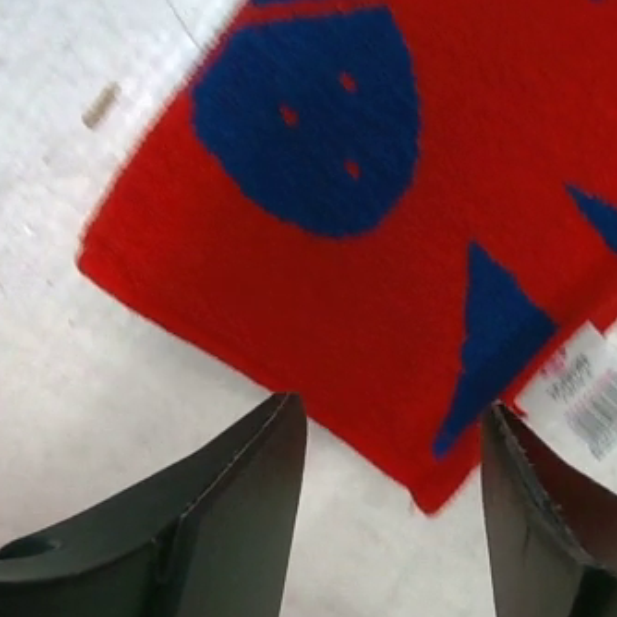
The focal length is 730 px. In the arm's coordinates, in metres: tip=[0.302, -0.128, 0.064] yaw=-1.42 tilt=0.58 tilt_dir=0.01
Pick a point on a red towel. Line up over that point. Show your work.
Red towel: pixel (484, 95)
Going straight down, the gripper lands at: (380, 341)
Gap right in the picture ~ 0.026 m
Gap up in the picture ~ 0.064 m
Picture right, in the arm's axes = (cos(yaw), sin(yaw)) = (cos(-1.42), sin(-1.42)) = (0.150, -0.989)
Picture up, in the arm's axes = (-sin(yaw), cos(yaw)) = (0.989, 0.150)
Move = gap right * picture right + gap up * picture up = 0.026 * (0.150, -0.989) + 0.064 * (0.989, 0.150) = (0.067, -0.016) m
Goal = tip + move = (0.302, -0.128) + (0.067, -0.016) = (0.369, -0.144) m
Distance to move = sqrt(0.067**2 + (-0.016)**2) = 0.069 m
Lined up already (within 0.02 m)? 0.069 >= 0.02, so no
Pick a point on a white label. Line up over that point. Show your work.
White label: pixel (584, 403)
Going straight down, the gripper lands at: (380, 341)
Gap right in the picture ~ 0.059 m
Gap up in the picture ~ -0.021 m
Picture right, in the arm's axes = (cos(yaw), sin(yaw)) = (cos(-1.42), sin(-1.42)) = (0.150, -0.989)
Picture up, in the arm's axes = (-sin(yaw), cos(yaw)) = (0.989, 0.150)
Move = gap right * picture right + gap up * picture up = 0.059 * (0.150, -0.989) + (-0.021) * (0.989, 0.150) = (-0.012, -0.062) m
Goal = tip + move = (0.302, -0.128) + (-0.012, -0.062) = (0.290, -0.190) m
Distance to move = sqrt((-0.012)**2 + (-0.062)**2) = 0.063 m
Lined up already (within 0.02 m)? 0.063 >= 0.02, so no
